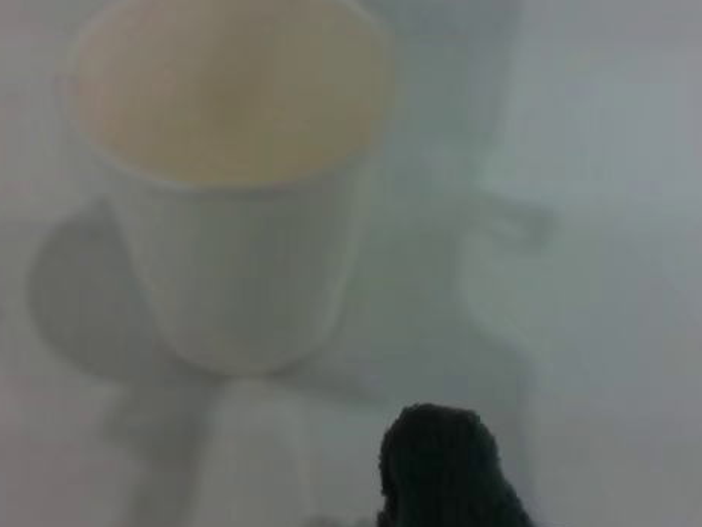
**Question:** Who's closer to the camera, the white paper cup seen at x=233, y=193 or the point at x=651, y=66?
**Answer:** Comparing the white paper cup seen at x=233, y=193 with the point at x=651, y=66, the nearer to the camera is the white paper cup seen at x=233, y=193.

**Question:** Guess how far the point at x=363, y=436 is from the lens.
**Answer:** The point at x=363, y=436 sits 23.1 centimetres from the camera.

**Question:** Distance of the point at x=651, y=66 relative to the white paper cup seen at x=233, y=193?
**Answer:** From the white paper cup seen at x=233, y=193 to the point at x=651, y=66 it is 21.3 centimetres.

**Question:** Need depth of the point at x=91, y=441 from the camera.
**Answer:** Measured from the camera, the point at x=91, y=441 is 22.6 centimetres away.

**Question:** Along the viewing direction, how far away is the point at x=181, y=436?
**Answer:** The range from the camera to the point at x=181, y=436 is 22.8 centimetres.

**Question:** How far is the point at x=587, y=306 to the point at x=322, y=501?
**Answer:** The distance separating the point at x=587, y=306 and the point at x=322, y=501 is roughly 9.6 centimetres.

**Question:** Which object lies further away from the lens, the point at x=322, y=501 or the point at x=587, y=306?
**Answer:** Of the point at x=322, y=501 and the point at x=587, y=306, the camera is farther from the point at x=587, y=306.

